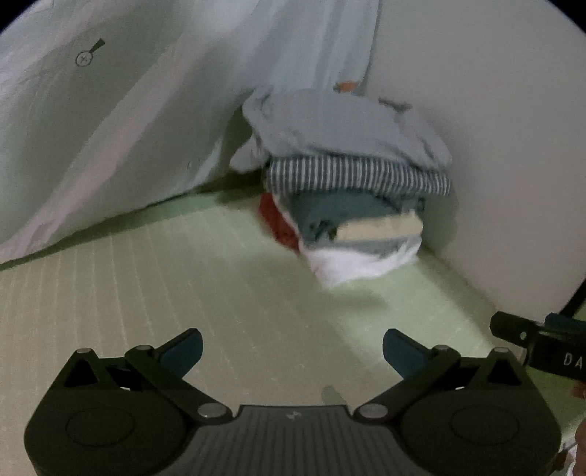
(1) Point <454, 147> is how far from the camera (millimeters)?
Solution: about 434mm
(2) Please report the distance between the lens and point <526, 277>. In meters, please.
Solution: about 0.363m
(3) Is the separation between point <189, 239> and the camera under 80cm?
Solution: yes
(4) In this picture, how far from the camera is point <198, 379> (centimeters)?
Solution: about 28.3cm
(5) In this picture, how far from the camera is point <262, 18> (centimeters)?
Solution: about 34.0cm
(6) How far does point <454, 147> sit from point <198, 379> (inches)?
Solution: about 22.3in
